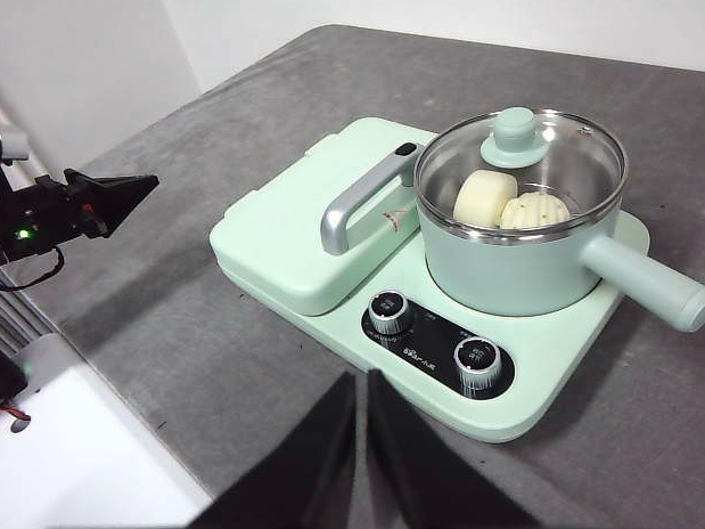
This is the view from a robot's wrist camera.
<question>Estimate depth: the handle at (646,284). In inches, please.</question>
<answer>13.1 inches</answer>
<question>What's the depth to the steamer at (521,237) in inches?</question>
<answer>13.8 inches</answer>
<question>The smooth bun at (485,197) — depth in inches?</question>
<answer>16.4 inches</answer>
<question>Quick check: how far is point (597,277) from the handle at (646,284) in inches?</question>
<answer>2.7 inches</answer>
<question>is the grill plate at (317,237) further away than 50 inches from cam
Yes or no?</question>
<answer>No</answer>
